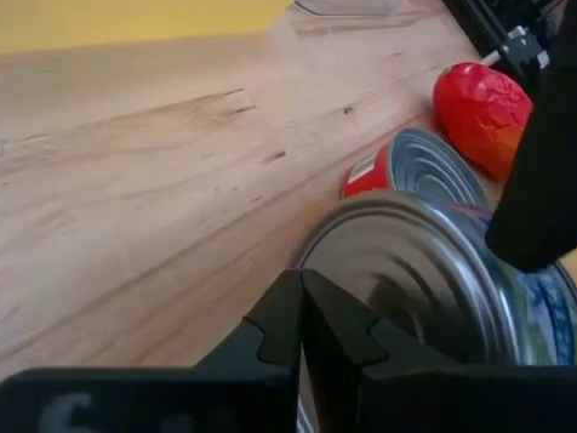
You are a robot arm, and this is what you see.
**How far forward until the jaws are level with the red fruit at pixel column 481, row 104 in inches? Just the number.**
7.3

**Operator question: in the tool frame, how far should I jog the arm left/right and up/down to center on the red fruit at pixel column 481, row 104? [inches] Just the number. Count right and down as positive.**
(+5.5, -1.5)

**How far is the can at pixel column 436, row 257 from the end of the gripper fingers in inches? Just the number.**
1.4

